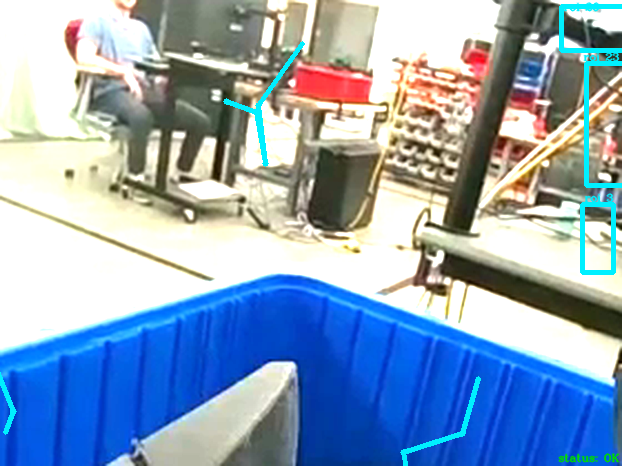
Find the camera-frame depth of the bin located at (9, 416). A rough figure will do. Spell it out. Three hundred ninety millimetres
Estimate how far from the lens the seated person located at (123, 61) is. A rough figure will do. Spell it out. Four thousand two hundred thirty millimetres
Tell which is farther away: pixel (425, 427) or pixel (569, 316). Pixel (569, 316)
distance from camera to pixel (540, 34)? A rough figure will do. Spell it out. One thousand thirty-eight millimetres
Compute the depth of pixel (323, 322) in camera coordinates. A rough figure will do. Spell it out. Five hundred eighty-three millimetres
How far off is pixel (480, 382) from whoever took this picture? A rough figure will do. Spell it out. Five hundred nineteen millimetres
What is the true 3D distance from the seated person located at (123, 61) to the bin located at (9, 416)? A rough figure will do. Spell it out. Four thousand seventy-eight millimetres
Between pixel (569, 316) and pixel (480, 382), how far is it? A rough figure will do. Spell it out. Four hundred ninety-two millimetres
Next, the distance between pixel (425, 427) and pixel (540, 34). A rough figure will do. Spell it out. Seven hundred eight millimetres
